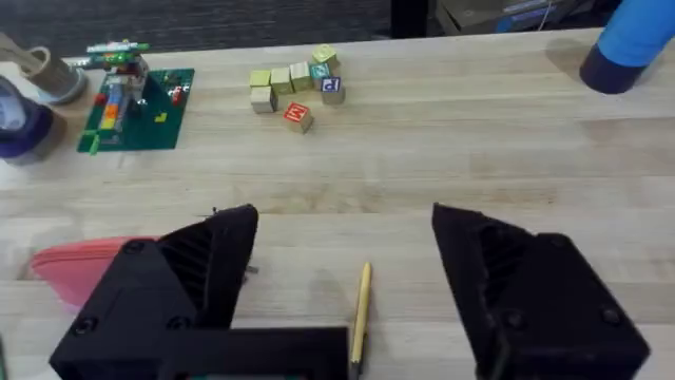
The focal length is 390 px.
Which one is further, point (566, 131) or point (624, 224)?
point (566, 131)

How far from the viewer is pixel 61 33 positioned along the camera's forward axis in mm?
2133

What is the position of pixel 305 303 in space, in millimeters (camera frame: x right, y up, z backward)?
(-45, -145, -470)

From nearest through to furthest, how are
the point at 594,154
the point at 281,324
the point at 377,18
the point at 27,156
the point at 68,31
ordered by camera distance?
1. the point at 281,324
2. the point at 594,154
3. the point at 27,156
4. the point at 377,18
5. the point at 68,31

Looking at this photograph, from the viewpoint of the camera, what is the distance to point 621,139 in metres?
0.525

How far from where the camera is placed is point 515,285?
0.385 feet

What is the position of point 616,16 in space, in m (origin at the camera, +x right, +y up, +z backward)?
(0.352, 0.216, -0.495)

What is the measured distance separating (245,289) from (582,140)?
19.44 inches

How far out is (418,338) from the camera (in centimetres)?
44.0

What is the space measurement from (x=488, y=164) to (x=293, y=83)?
315 mm

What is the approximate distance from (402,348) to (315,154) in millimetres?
283

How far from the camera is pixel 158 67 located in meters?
0.677

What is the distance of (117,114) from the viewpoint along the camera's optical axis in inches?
22.02

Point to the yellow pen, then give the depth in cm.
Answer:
(361, 310), 45.1 cm

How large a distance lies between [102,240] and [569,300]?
47.4cm

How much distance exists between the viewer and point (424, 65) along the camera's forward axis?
61.9 centimetres

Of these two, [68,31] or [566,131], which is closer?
[566,131]

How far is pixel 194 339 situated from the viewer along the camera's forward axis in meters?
0.099
